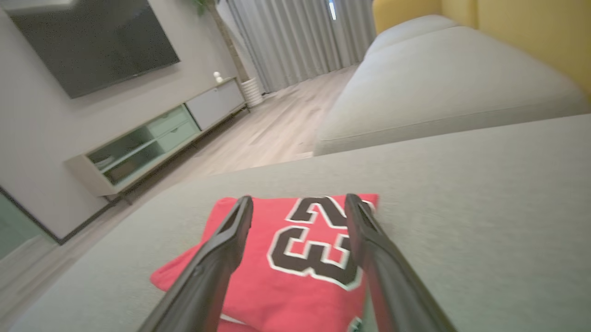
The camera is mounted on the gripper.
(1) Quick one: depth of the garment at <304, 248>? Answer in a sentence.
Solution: From where the picture was taken, the garment at <304, 248> is about 18.2 centimeters away.
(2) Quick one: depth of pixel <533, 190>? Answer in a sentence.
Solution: From where the picture was taken, pixel <533, 190> is about 19.2 centimeters away.
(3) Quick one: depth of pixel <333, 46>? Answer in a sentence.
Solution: From where the picture was taken, pixel <333, 46> is about 320.3 centimeters away.
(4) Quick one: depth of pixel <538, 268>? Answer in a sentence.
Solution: From where the picture was taken, pixel <538, 268> is about 14.5 centimeters away.
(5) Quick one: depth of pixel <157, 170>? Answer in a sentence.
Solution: From where the picture was taken, pixel <157, 170> is about 238.3 centimeters away.
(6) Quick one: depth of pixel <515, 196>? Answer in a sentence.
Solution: From where the picture was taken, pixel <515, 196> is about 19.3 centimeters away.
